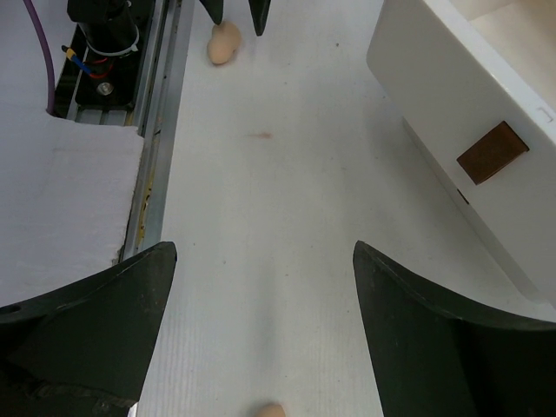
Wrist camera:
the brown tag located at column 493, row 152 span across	2.0 centimetres
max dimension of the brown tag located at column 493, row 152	3.4 centimetres
